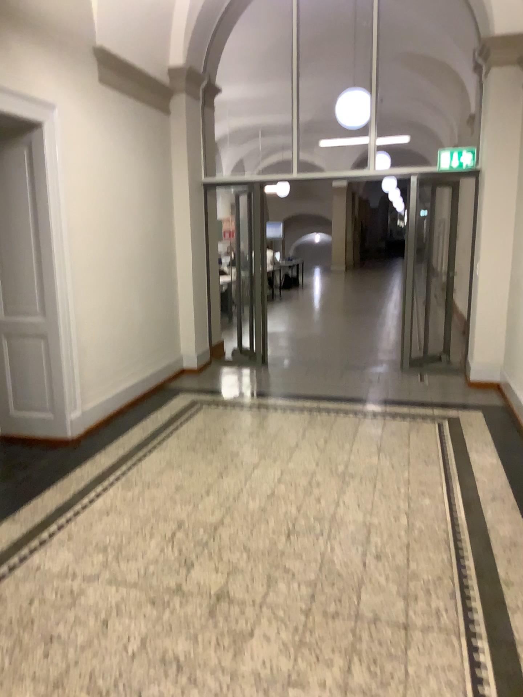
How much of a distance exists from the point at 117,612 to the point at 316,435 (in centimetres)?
222

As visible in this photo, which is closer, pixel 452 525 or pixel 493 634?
pixel 493 634

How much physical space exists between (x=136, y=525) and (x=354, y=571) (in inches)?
46.1

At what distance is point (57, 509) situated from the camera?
10.6ft

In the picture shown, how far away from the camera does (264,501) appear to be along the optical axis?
3.33m

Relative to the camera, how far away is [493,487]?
11.3ft

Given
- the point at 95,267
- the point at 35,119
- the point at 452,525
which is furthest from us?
the point at 95,267

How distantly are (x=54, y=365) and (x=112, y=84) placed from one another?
2460 millimetres

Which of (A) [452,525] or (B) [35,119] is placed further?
(B) [35,119]

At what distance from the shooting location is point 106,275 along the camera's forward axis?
16.2ft

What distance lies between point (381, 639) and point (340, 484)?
4.41 feet

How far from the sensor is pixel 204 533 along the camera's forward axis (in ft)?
9.77

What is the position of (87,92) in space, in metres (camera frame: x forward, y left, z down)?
(4.54, 1.36, -1.95)

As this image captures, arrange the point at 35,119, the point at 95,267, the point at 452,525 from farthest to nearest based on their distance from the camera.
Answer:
the point at 95,267, the point at 35,119, the point at 452,525

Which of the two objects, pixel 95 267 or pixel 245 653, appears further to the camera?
pixel 95 267

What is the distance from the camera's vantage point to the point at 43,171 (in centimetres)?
409

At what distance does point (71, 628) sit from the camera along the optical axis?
2.28 m

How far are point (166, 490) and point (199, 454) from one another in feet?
1.82

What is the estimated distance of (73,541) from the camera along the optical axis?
291cm

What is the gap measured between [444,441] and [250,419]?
1.50m

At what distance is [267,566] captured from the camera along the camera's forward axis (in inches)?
106

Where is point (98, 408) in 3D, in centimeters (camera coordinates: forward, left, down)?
(477, 134, 56)

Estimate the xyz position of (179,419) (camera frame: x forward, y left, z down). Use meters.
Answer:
(4.72, 0.66, 0.64)
